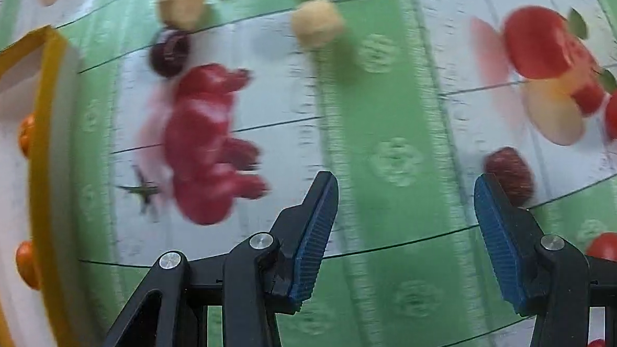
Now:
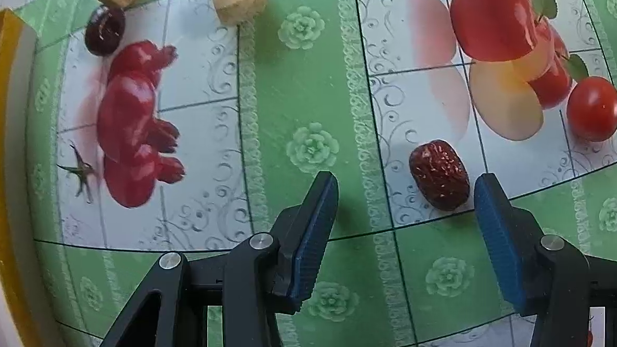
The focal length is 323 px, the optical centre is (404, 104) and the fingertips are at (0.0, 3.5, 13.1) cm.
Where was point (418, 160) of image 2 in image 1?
[492, 165]
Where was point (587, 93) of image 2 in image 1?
out of view
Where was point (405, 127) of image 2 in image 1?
[475, 138]
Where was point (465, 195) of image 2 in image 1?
[531, 193]
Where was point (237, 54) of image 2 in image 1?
[317, 77]
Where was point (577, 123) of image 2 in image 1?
[613, 128]
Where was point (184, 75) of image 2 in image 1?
[263, 96]
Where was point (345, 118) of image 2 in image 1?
[422, 132]
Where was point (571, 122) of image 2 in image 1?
[608, 127]
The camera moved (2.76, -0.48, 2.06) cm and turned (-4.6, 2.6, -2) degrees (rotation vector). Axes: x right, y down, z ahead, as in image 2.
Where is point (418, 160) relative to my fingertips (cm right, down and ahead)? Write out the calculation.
Same point in image 1: (492, 165)
Lens distortion: small
With the camera's turn undone = (492, 165) rotated by (4.6, -2.6, 2) degrees = (474, 141)
Shift in x = 474 − 418 = 56 px
Pixels from centre = 474 − 404 = 70 px
Depth = (focal length × move right − pixels from centre × move ahead) / shift = (323 × 2.76 − 70 × 2.06) / 56 = (891.48 − 144.2) / 56 = 747.28 / 56 = 13.3 cm
Right of the camera = (x − centre x) × depth / focal length = (418 − 404) × 13.3 / 323 = 0.6 cm
Down from the camera = (y − centre y) × depth / focal length = (160 − 104) × 13.3 / 323 = 2.3 cm
From the fingertips = (right, down, depth) − fingertips = (0.6, 2.3, 13.3) − (0.0, 3.5, 13.1) = (0.6, -1.2, 0.2) cm
Between the fingers? maybe
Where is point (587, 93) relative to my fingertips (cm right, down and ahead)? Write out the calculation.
Same point in image 1: out of view, so can't triangulate
Depth by eye ≈ 13.8 cm
Right of the camera ≈ 8.8 cm
Down from the camera ≈ -0.5 cm
From the fingertips = (right, down, depth) − fingertips = (8.8, -0.5, 13.8) − (0.0, 3.5, 13.1) = (8.8, -4.0, 0.7) cm
Between the fingers? no
